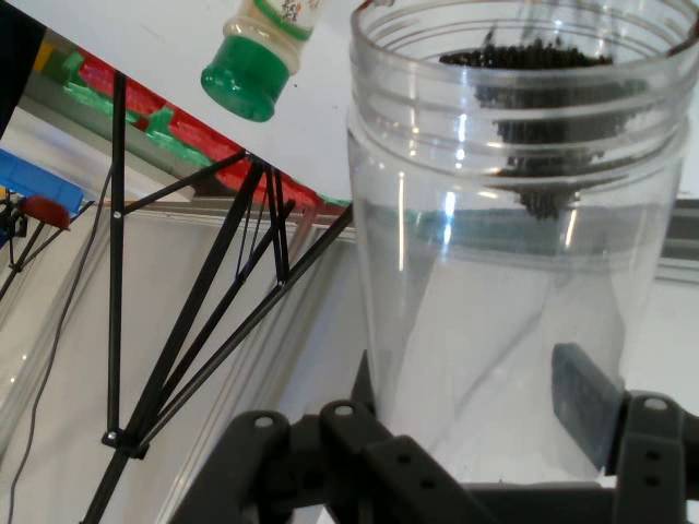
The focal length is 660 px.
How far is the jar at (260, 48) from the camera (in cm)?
28.6
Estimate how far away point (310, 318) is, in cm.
114.0
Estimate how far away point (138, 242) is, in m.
2.06
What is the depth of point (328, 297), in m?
1.13
